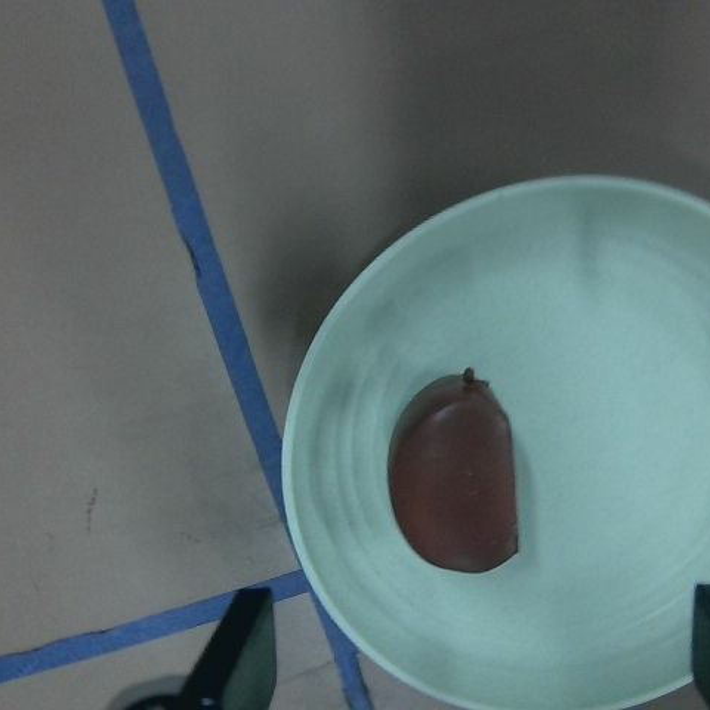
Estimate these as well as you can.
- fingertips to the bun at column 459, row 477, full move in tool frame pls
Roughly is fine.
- 0 centimeters to the left, 1 centimeter up, 6 centimeters forward
